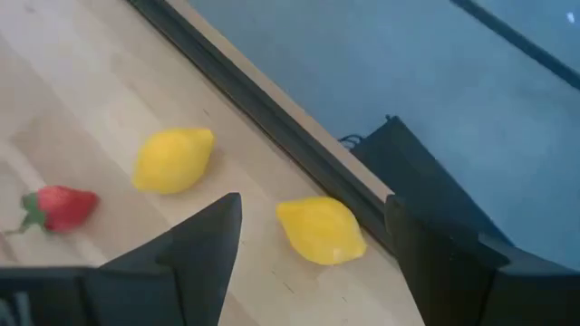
Compared with the fingertips, the red strawberry sits off to the side by 16.7 cm to the left.
The horizontal offset in the image from the tool tip to the black frame rail is 2.5 cm to the left.
The TCP, moving up or down in the tool frame to center on the black frame rail, needs to go 0.9 cm up.
Seen from the camera, the red strawberry lies at a depth of 19.4 cm.
